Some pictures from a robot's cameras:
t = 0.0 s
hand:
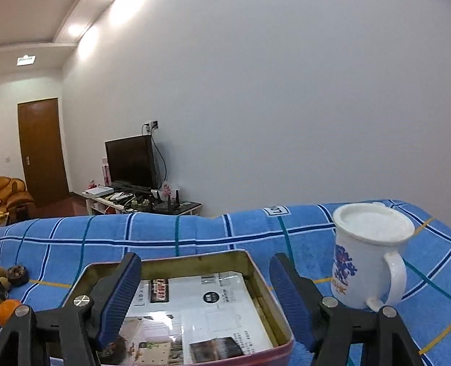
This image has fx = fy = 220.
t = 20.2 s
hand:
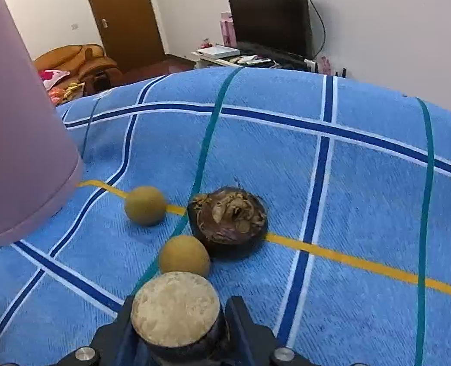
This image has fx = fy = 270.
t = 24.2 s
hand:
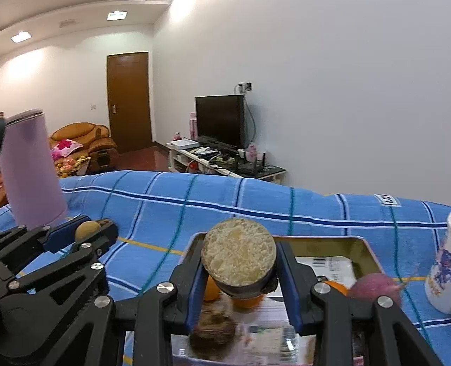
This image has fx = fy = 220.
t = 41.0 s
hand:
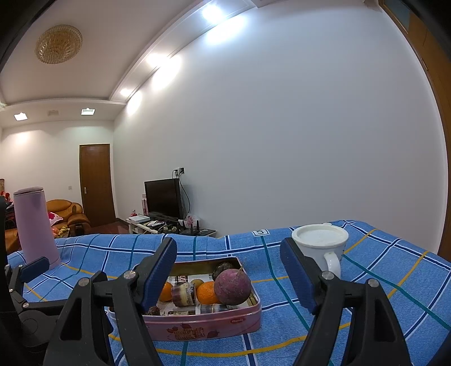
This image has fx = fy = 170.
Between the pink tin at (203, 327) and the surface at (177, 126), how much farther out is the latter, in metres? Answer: 1.73 metres
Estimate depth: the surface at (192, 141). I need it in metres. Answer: 1.76 metres
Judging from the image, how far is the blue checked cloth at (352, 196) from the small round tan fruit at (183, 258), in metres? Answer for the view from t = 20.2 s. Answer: 0.11 metres
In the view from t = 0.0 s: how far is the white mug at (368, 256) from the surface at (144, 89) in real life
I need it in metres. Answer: 2.01 metres
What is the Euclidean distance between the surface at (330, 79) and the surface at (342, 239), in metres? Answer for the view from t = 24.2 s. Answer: 1.20 metres
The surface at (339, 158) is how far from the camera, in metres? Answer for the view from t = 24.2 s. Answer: 1.17 metres
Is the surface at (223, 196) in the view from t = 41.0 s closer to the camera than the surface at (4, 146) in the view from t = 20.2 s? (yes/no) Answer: no
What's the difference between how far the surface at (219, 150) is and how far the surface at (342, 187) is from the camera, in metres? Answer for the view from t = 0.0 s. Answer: 0.42 metres
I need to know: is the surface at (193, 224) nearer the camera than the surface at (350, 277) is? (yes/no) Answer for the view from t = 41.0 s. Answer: no
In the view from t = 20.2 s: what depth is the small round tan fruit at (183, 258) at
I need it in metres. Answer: 0.12 metres
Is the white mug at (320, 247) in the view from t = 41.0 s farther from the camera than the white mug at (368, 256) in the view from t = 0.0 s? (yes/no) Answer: yes
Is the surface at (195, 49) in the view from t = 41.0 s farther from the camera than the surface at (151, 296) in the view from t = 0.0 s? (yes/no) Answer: yes
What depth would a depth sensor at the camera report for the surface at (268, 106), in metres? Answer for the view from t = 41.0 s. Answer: 1.18 metres
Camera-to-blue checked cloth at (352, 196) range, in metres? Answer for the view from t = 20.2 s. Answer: 0.15 metres
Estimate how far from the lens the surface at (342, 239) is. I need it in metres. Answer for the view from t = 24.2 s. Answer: 0.22 metres
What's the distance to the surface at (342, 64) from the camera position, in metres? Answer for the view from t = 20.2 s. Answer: 1.31 metres
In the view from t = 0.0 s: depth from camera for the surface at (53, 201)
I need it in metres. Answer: 3.41 metres
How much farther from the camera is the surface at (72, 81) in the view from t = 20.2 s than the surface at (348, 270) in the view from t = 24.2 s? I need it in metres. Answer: 2.34 metres
